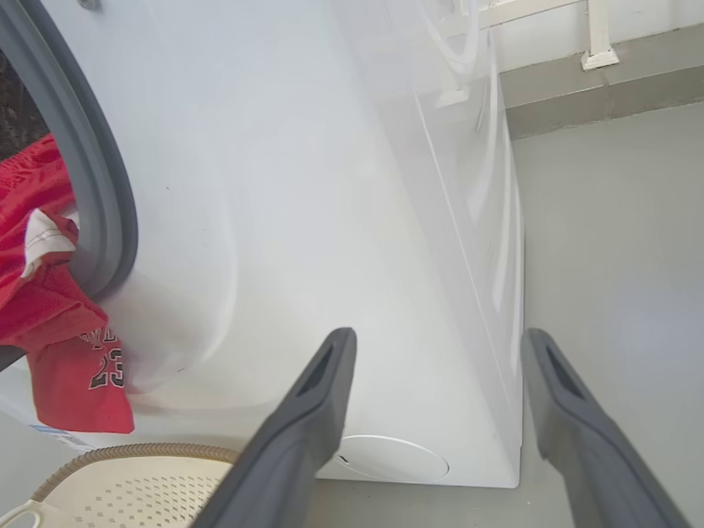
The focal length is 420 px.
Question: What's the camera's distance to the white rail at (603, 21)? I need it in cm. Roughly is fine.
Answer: about 68 centimeters

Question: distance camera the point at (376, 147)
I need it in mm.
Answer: about 146 millimeters

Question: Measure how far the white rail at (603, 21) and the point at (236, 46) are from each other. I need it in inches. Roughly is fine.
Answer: about 32 inches

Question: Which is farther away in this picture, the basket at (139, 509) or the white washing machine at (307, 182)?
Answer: the basket

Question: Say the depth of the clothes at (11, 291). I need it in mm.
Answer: about 258 millimeters

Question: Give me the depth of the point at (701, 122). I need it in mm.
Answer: about 591 millimeters

